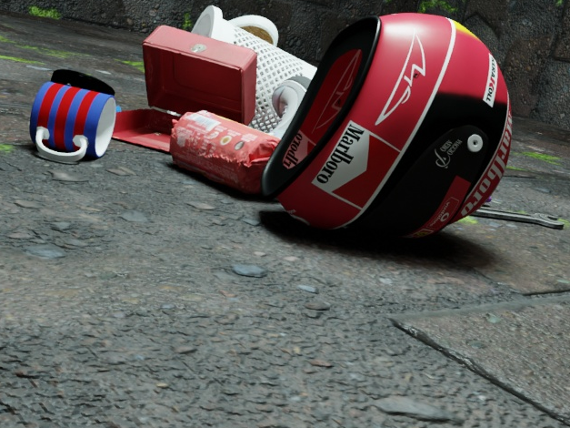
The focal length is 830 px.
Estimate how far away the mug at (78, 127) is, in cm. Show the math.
Opposite edges: (29, 122), (115, 122)
Physical size ≈ 9.9 cm
Apparent size = 115 − 29 = 86 px
Distance from the camera = focal length × physical size ÷ apparent size = 830 × 9.9 ÷ 86 = 95.5 cm
